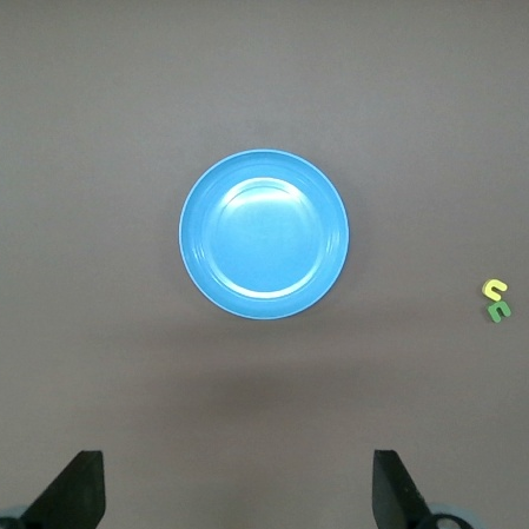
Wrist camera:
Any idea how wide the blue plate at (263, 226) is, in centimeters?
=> 19.7 cm or so.
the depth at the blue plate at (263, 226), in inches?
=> 21.6 in.
